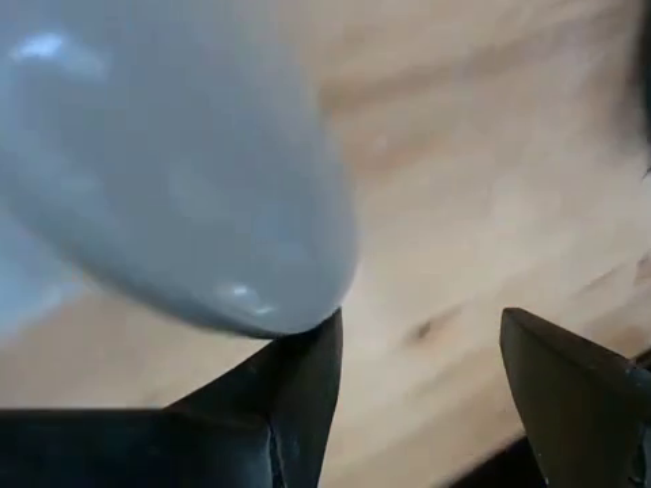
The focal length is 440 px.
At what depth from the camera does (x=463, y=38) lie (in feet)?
0.514

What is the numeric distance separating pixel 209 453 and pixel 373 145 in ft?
0.439

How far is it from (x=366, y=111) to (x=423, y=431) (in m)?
0.232

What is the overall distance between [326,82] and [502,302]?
0.586 feet

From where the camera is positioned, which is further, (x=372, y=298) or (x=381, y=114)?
(x=372, y=298)

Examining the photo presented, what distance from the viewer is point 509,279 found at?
246 millimetres

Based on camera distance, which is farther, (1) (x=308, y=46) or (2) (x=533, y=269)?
(2) (x=533, y=269)

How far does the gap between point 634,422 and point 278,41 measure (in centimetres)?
12.5

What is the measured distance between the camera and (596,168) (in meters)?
0.225

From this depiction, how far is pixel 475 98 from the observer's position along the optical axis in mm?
172

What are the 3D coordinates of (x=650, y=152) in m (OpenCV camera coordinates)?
(0.188, -0.053, 0.236)

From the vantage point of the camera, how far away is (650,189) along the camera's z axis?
25.4 cm

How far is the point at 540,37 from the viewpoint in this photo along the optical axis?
16.9 centimetres

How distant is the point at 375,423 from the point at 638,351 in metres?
0.277

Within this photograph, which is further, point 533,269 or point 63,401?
point 533,269

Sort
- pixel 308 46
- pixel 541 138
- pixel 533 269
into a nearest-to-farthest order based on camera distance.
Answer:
pixel 308 46, pixel 541 138, pixel 533 269

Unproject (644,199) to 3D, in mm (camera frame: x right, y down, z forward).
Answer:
(202, -28, 257)

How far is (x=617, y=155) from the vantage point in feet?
0.743

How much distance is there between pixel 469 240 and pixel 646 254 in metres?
0.175

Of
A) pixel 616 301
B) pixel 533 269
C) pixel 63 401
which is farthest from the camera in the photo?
pixel 616 301

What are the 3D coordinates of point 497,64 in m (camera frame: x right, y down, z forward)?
(0.068, -0.071, 0.168)

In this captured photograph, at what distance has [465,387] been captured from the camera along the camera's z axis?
0.940 ft

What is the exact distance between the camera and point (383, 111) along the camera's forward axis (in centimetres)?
15.6
